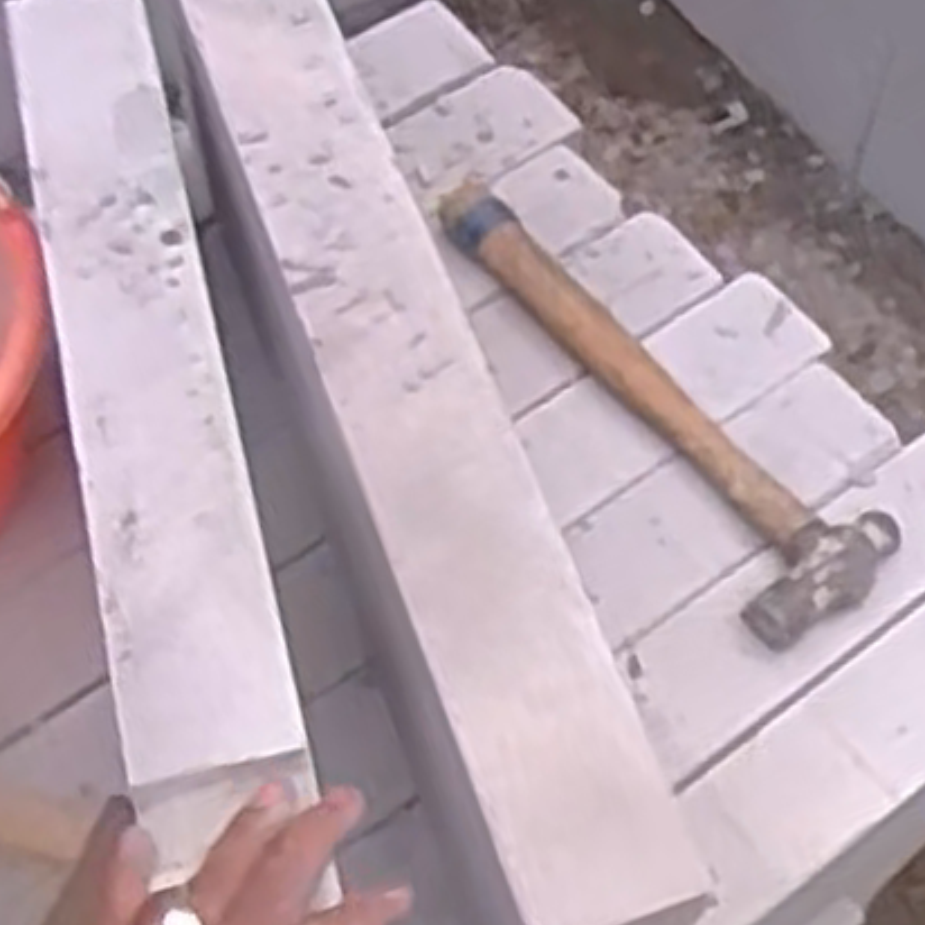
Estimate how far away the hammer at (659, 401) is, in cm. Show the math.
Edge pixels: (438, 218), (876, 574)
Real size across the line of sight ≈ 32.2 cm
Size in the image = √((876 - 438)² + (574 - 218)²) = 564 px
Focal length ≈ 1710 px
Depth = focal length × real size / size in the image = 1710 × 32.2 / 564 = 97.6 cm
